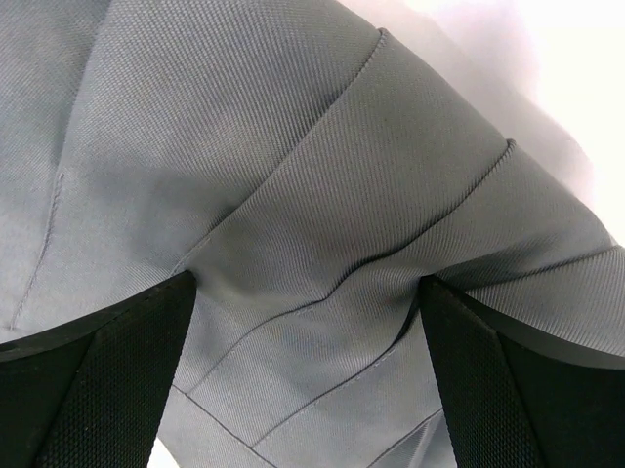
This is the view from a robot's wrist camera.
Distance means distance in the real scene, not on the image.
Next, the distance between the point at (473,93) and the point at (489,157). 20 millimeters
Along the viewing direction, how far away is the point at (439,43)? 102 millimeters
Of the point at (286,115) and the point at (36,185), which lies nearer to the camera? the point at (286,115)
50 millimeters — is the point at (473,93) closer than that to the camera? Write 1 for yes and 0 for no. 0
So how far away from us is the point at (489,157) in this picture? 115 millimeters
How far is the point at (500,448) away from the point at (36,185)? 168 millimeters
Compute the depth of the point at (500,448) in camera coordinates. 81 millimeters
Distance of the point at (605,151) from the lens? 118 millimeters
